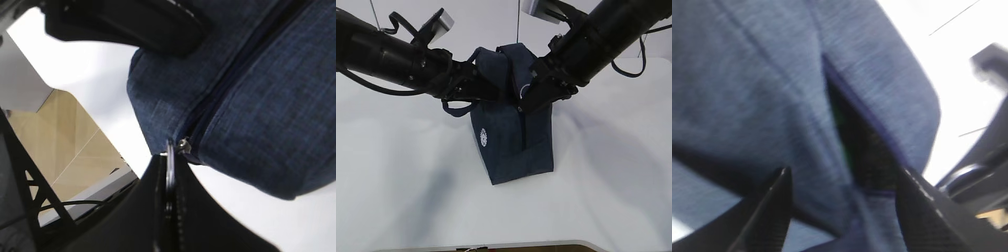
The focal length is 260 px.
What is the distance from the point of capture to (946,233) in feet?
0.224

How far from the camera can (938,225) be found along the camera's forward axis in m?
0.073

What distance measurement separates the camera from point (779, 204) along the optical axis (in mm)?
87

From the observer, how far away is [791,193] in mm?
90

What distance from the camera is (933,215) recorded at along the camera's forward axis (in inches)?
2.97

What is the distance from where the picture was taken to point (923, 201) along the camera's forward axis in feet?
0.269

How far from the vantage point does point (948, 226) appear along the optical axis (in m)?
0.070

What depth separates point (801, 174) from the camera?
111mm
